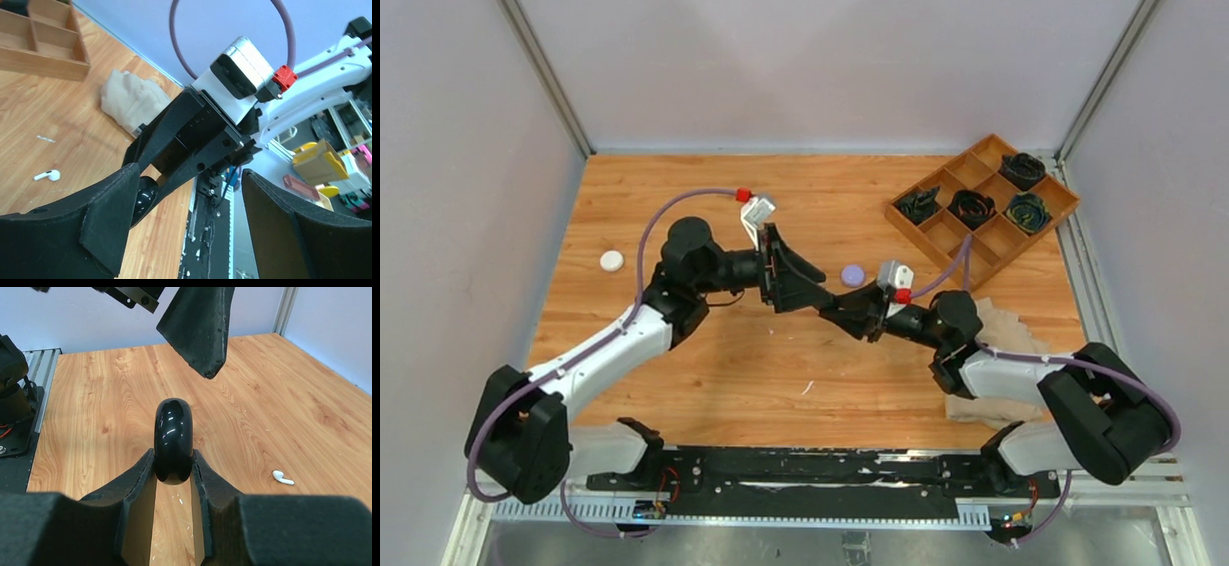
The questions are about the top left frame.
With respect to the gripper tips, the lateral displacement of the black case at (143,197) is 3 cm left.
